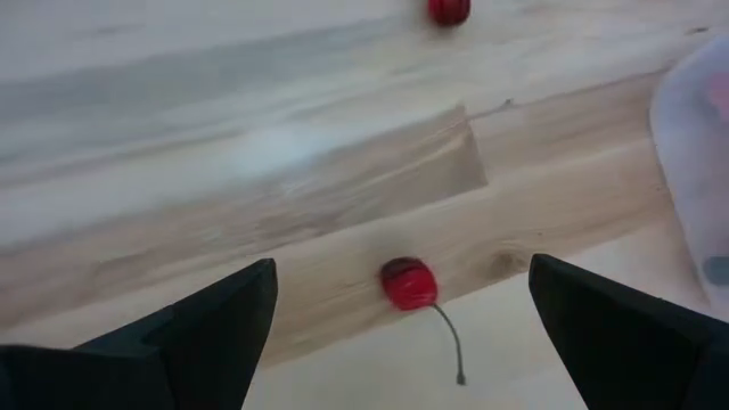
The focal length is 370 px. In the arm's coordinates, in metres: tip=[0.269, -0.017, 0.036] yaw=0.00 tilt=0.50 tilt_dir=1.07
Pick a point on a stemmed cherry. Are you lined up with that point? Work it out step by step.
Stemmed cherry: at (408, 283)
Going straight down, the gripper lands at: (364, 264)
Offset right in the picture ≈ 0.014 m
Offset up in the picture ≈ -0.007 m
Picture right, in the arm's axes = (cos(yaw), sin(yaw)) = (cos(0.00), sin(0.00)) = (1.000, 0.000)
Picture up, in the arm's axes = (-sin(yaw), cos(yaw)) = (0.000, 1.000)
Move = offset right * picture right + offset up * picture up = 0.014 * (1.000, 0.000) + (-0.007) * (0.000, 1.000) = (0.014, -0.007) m
Goal = tip + move = (0.269, -0.017) + (0.014, -0.007) = (0.283, -0.024) m
Length of the move = sqrt(0.014^2 + (-0.007)^2) = 0.016 m
Lined up (within 0.02 m)? 0.016 < 0.02, so yes
